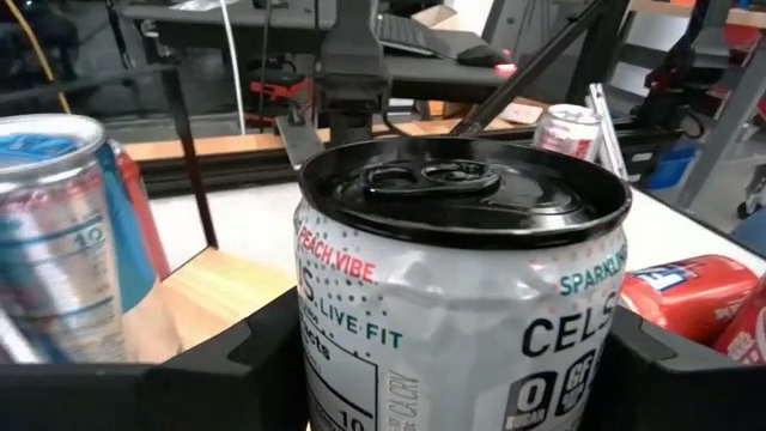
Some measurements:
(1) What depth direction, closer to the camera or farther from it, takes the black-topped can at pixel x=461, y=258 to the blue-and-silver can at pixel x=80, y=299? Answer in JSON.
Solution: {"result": "farther"}
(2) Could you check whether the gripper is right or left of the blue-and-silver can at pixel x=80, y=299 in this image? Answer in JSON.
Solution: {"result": "right"}
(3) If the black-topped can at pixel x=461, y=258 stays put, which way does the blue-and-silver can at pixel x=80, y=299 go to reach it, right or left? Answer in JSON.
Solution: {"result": "right"}
